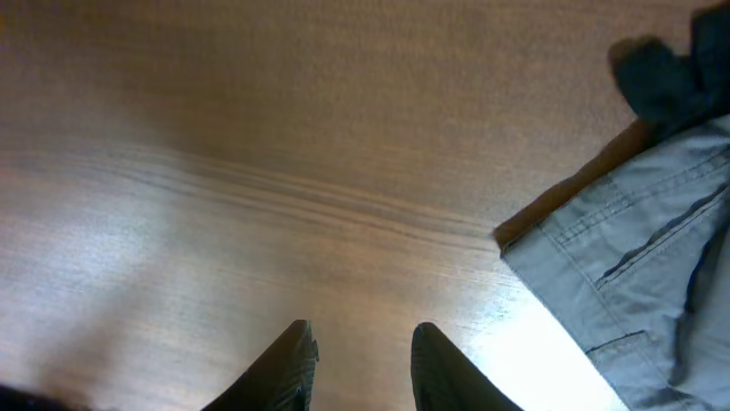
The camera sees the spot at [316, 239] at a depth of 315 millimetres.
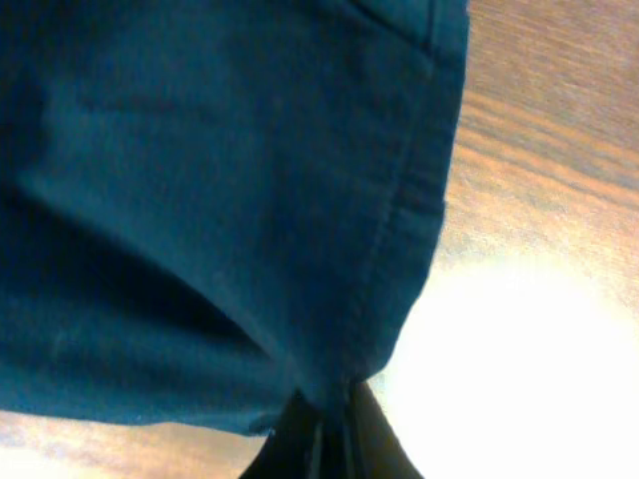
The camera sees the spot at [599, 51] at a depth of 213 millimetres.
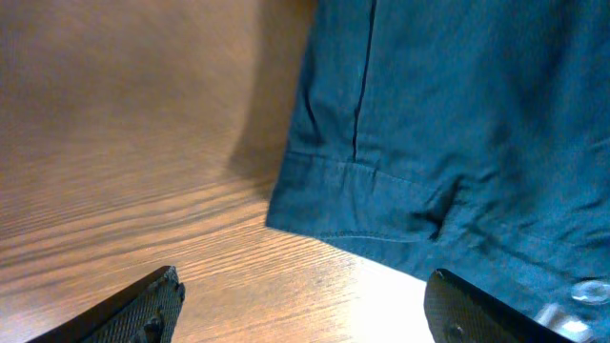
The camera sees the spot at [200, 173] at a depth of 196 millimetres.
